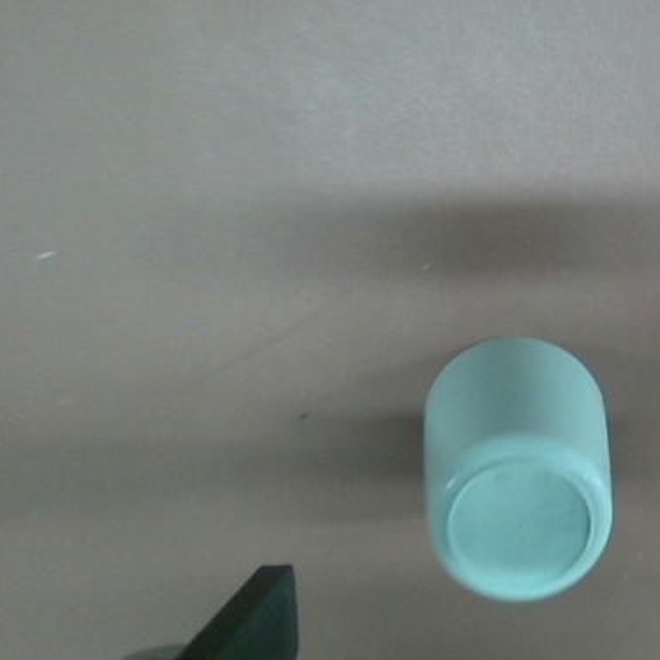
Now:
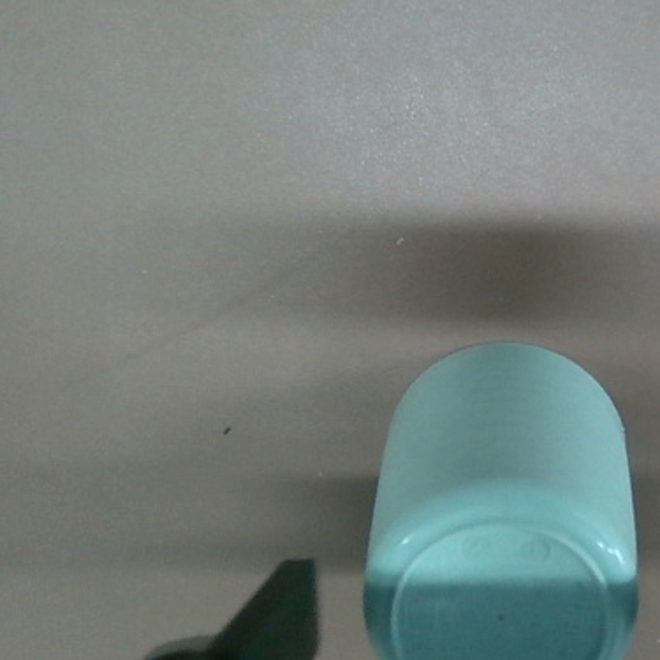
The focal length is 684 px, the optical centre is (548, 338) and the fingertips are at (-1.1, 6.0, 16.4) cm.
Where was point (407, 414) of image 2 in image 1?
[439, 398]
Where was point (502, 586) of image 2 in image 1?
[520, 502]
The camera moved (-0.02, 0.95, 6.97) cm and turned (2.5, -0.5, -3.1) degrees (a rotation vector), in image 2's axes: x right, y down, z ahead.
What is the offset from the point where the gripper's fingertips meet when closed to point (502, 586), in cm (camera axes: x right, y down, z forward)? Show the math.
Match in image 1: (520, 502)
Lens distortion: small
Without the rotation = (520, 502) rotated by (-2.5, 0.5, 3.1) degrees = (516, 532)
Disparity in y = 532 - 586 = -54 px
Pixels from centre = 532 - 338 = 194 px
Depth = (focal length * move down - pixels from centre * move ahead) / disparity = (684 * 0.95 - 194 * 6.97) / (-54) = (649.8 - 1352.18) / (-54) = -702.38 / (-54) = 13.0 cm
Right of the camera = (x - centre x) * depth / focal length = (502 - 548) * 13.0 / 684 = -0.9 cm
Down from the camera = (y - centre y) * depth / focal length = (586 - 338) * 13.0 / 684 = 4.7 cm
From the fingertips = (right, down, depth) - fingertips = (-0.9, 4.7, 13.0) - (-1.1, 6.0, 16.4) = (0.2, -1.3, -3.4) cm
Between the fingers? maybe
